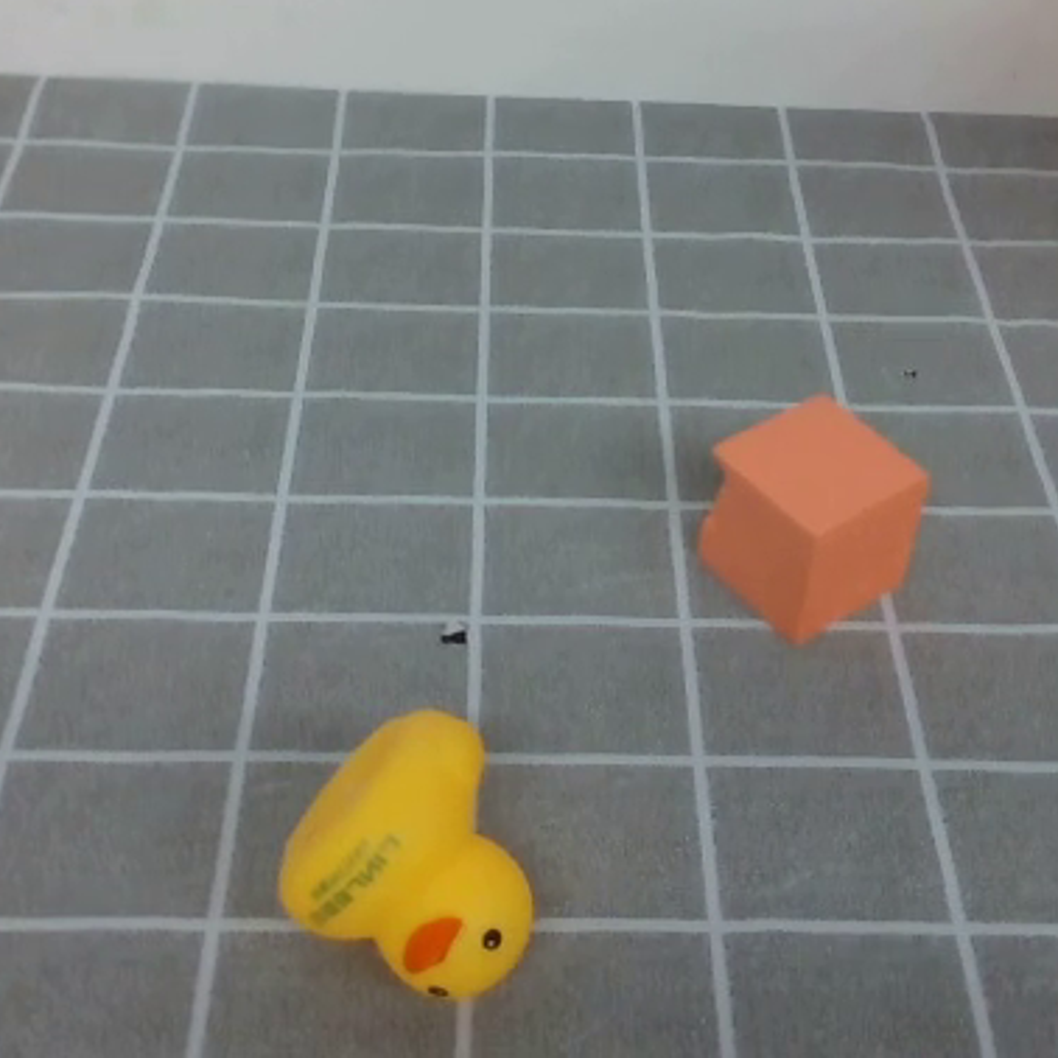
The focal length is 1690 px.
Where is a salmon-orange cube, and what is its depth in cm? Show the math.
Location: (813, 524)
Edges: (739, 592), (877, 438)
Apparent size = √((877 - 739)² + (592 - 438)²) = 207 px
Real size ≈ 5.0 cm
Distance = focal length × real size / apparent size = 1690 × 5.0 / 207 = 40.8 cm
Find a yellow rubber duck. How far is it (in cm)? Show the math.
Location: (390, 863)
Edges: (324, 791), (533, 905)
Apparent size = √((533 - 324)² + (905 - 791)²) = 238 px
Real size ≈ 4.4 cm
Distance = focal length × real size / apparent size = 1690 × 4.4 / 238 = 31.2 cm
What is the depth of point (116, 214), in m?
0.515
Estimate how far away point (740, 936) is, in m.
0.347
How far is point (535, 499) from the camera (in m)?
0.432
